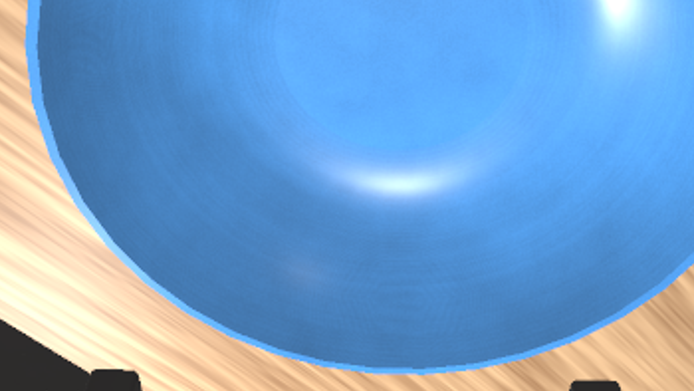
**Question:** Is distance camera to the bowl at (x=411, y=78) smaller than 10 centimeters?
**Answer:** No

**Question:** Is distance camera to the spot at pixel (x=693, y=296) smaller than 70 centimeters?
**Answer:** Yes

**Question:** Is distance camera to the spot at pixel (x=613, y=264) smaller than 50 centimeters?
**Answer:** Yes

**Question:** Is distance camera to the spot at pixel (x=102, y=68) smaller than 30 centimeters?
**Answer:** Yes

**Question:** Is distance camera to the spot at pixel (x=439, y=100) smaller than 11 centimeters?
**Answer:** No

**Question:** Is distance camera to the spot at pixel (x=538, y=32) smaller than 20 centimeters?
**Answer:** No

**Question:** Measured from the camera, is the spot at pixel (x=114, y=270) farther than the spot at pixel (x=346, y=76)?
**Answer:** Yes

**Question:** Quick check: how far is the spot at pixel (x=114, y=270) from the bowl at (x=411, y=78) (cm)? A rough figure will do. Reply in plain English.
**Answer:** The estimated distance from the bowl at (x=411, y=78) to the spot at pixel (x=114, y=270) is 15 centimeters.

